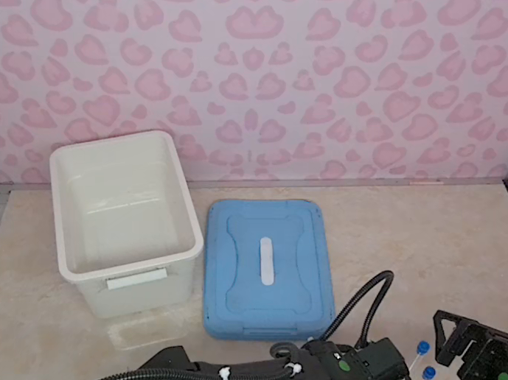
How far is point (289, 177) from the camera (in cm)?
125.9
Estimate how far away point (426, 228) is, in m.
1.156
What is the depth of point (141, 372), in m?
0.539
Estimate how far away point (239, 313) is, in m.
1.008
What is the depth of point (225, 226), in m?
1.140
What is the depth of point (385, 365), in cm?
69.7
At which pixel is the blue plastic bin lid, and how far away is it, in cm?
(265, 261), 107.9 cm
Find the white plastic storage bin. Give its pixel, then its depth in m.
(126, 228), 1.158 m
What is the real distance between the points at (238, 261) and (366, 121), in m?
0.396
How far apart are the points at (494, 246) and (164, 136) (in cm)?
69.9
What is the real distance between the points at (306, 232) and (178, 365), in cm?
65.0
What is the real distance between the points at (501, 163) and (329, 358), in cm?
82.4
